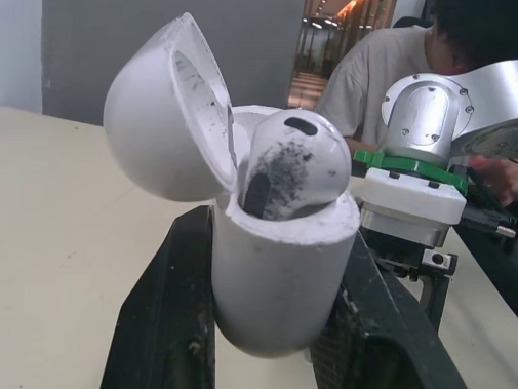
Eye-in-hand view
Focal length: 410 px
[request] Splitting the picture with one vertical line so the lid and the earbud near x=300, y=161 land on different sides, which side gets the lid: left or right? Answer in JSON.
[reply] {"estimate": "left"}
[request] Going straight to the earbud near x=300, y=161 from the lid, does the wrist move toward the image's right or left side? Answer in JSON.
[reply] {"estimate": "right"}
